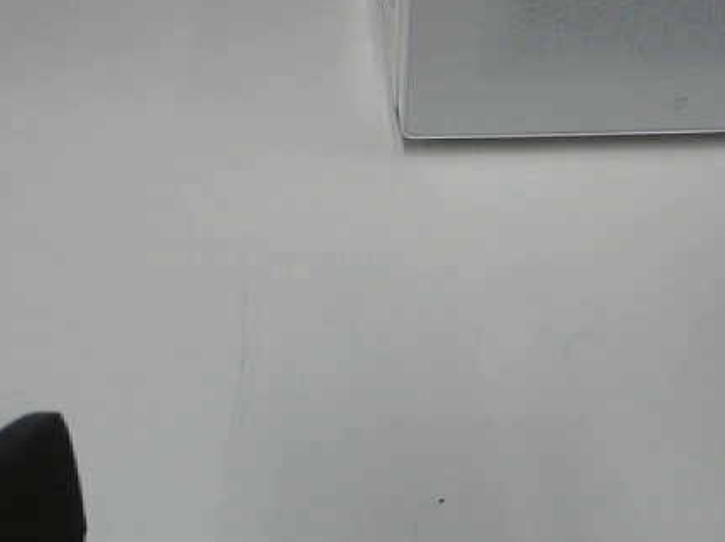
Question: Compute the norm of the vector from the surface at (646, 443) to the surface at (54, 191). Measure in meters. No need to be exact. Tell me briefly.
Answer: The surface at (646, 443) and the surface at (54, 191) sit about 0.36 metres from each other.

Question: Can you tell how far the surface at (54, 191) is from the camera? Measure in meters. No need to be exact. Tell me briefly.
Answer: The surface at (54, 191) sits 0.51 metres from the camera.

Question: Need depth of the surface at (127, 279) from the camera. Measure in meters. No need to be exact. Tell me briefly.
Answer: The depth of the surface at (127, 279) is 0.47 metres.

Question: how far apart the surface at (463, 507) and the surface at (566, 29)
Measure in meters. No need to be exact. Tell me briefly.
Answer: Straight-line distance, the surface at (463, 507) to the surface at (566, 29): 0.27 metres.

Question: What's the depth of the surface at (325, 412) in this frame? Measure in meters. No need to be exact. Tell me briefly.
Answer: Relative to the camera, the surface at (325, 412) sits at a depth of 0.41 metres.

